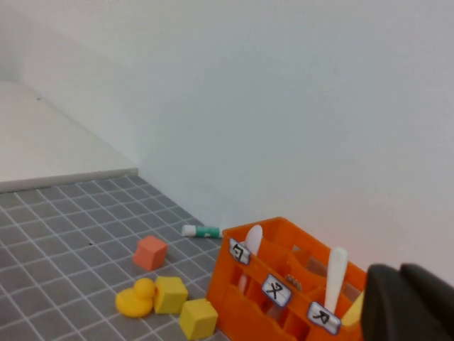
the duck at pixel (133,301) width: 0.05 m
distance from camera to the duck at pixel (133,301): 0.56 m
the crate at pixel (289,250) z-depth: 0.62 m
